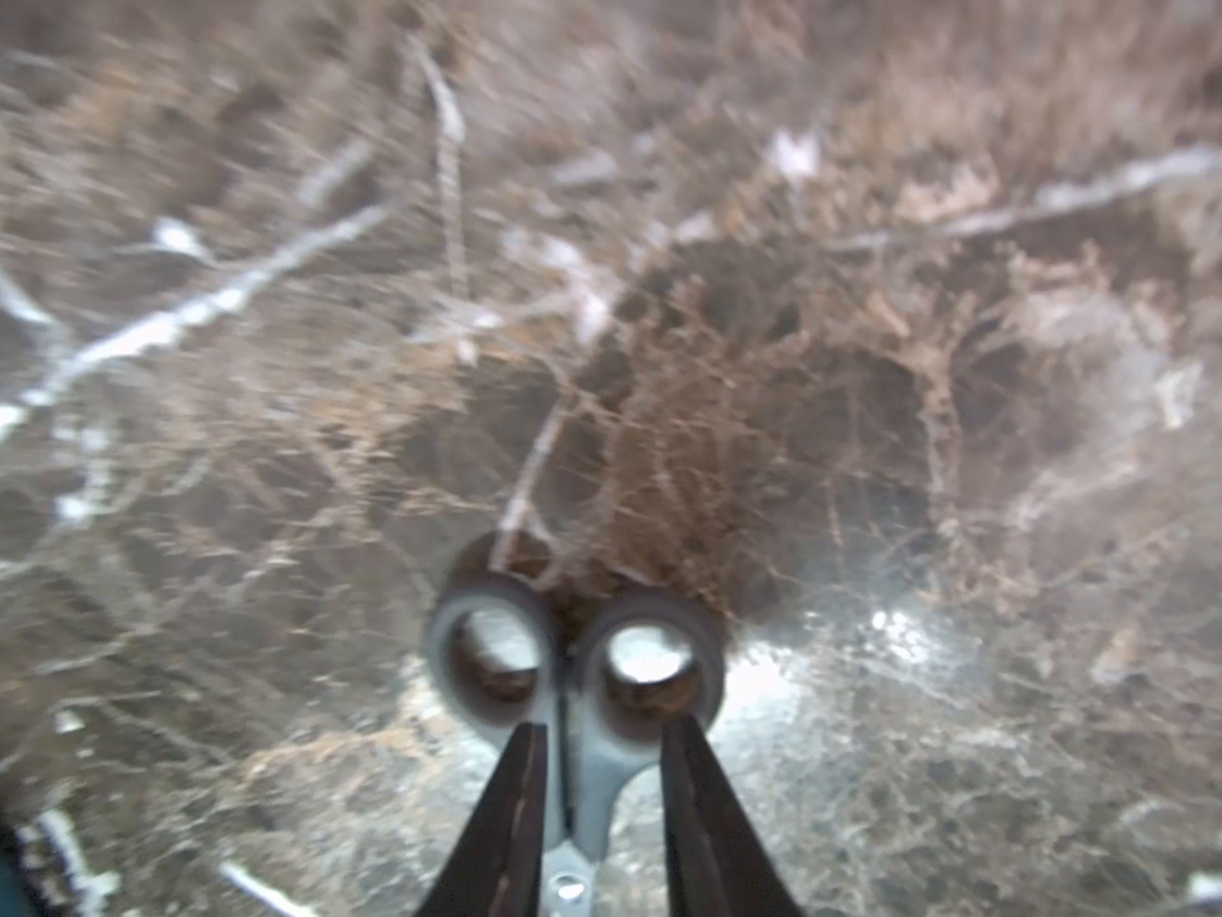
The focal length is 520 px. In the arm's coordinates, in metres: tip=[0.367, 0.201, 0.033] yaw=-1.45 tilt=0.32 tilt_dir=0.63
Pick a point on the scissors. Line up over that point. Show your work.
Scissors: at (602, 740)
Spot straight below the gripper: (606, 709)
Gap right in the image ~ -0.001 m
Gap up in the image ~ -0.006 m
Image right, in the arm's axes = (cos(yaw), sin(yaw)) = (cos(-1.45), sin(-1.45)) = (0.121, -0.993)
Image up, in the arm's axes = (-sin(yaw), cos(yaw)) = (0.993, 0.121)
Move = gap right * image right + gap up * image up = -0.001 * (0.121, -0.993) + (-0.006) * (0.993, 0.121) = (-0.006, 0.000) m
New position = tip + move = (0.367, 0.201) + (-0.006, 0.000) = (0.361, 0.201) m
Distance to move = sqrt((-0.006)**2 + 0.000**2) = 0.006 m
Lined up before the move (within 0.02 m)? 0.006 < 0.02, so yes
